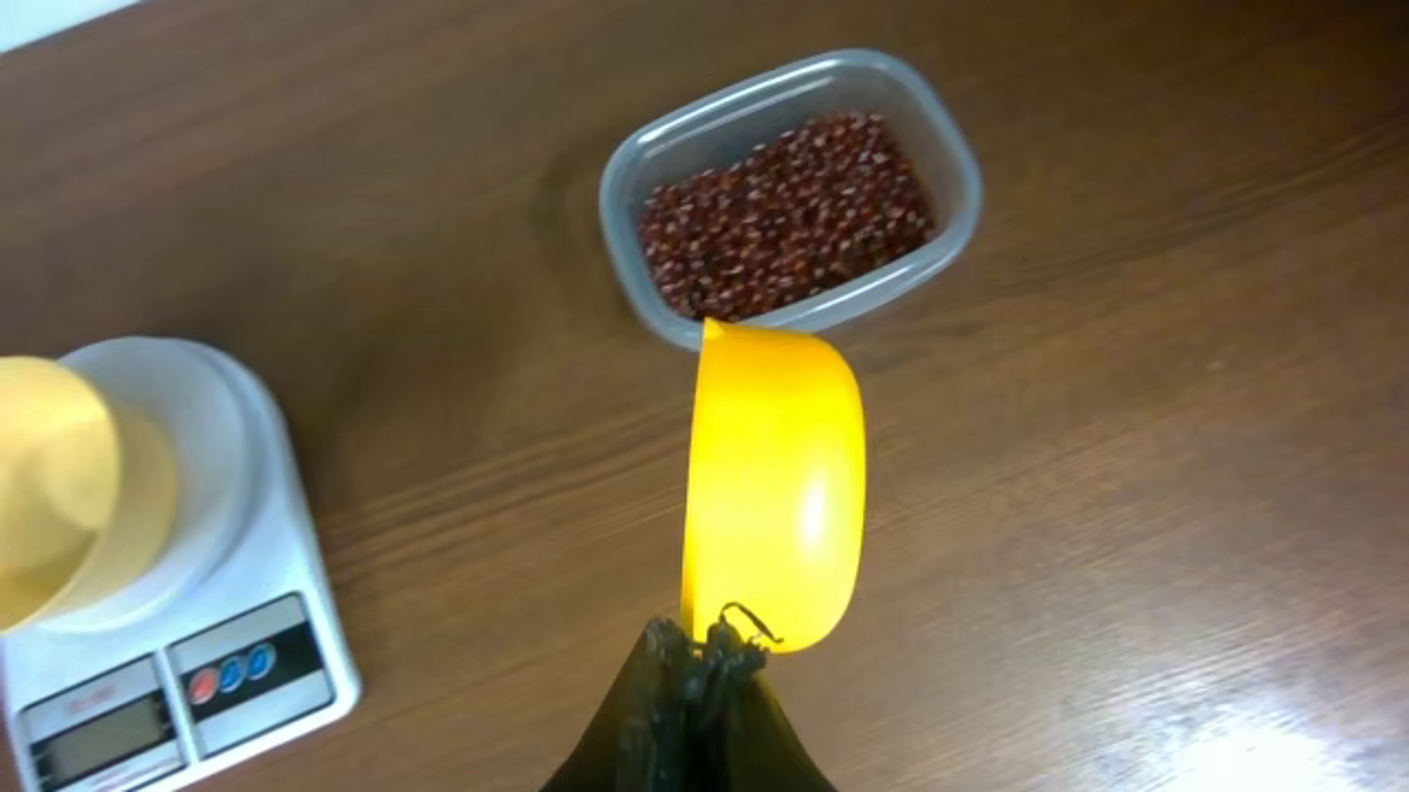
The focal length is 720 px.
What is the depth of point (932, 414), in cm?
35.7
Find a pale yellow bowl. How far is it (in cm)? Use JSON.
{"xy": [56, 491], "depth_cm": 33.7}
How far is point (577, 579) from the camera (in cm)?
34.9
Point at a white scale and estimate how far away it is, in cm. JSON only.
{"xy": [192, 672], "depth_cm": 33.1}
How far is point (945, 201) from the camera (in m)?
0.324
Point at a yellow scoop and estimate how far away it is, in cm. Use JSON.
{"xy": [776, 504], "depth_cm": 10.4}
